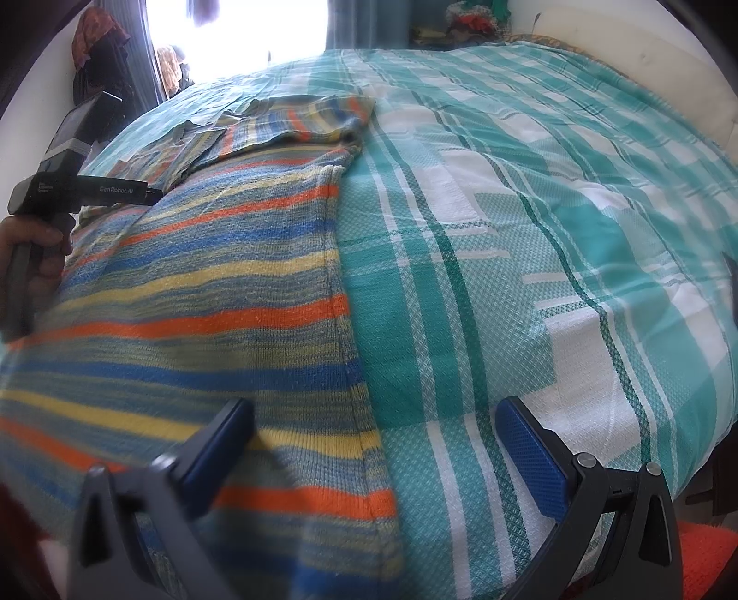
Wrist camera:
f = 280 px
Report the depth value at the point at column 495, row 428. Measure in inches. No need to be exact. Somewhere near 4 inches.
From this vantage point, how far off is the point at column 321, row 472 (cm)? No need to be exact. I'd say 8 centimeters.
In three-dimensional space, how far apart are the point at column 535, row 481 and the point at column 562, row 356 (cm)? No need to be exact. Roughly 6 centimeters.
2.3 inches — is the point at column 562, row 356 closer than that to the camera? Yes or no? no
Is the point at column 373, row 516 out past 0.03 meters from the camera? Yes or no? yes
